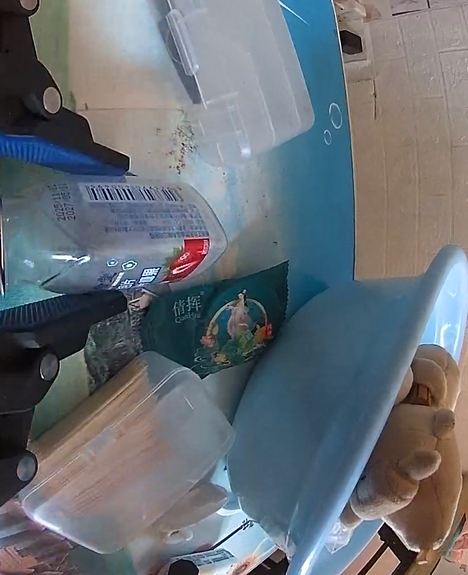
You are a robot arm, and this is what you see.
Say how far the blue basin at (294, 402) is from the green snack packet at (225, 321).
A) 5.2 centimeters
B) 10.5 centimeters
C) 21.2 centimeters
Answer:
A
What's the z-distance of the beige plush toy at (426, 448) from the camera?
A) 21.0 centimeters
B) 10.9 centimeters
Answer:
B
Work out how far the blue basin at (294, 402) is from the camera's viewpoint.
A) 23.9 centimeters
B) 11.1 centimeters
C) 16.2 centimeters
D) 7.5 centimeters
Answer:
C
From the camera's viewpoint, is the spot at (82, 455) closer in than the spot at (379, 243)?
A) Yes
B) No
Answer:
A
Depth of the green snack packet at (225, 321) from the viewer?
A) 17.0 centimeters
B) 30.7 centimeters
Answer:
A
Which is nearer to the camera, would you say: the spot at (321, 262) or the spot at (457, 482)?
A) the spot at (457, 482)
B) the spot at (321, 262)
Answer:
A
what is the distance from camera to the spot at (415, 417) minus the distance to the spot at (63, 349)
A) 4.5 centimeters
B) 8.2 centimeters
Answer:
A
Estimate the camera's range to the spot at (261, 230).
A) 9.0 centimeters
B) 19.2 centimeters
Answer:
B
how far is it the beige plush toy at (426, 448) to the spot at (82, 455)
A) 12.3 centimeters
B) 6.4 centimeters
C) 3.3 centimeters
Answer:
A
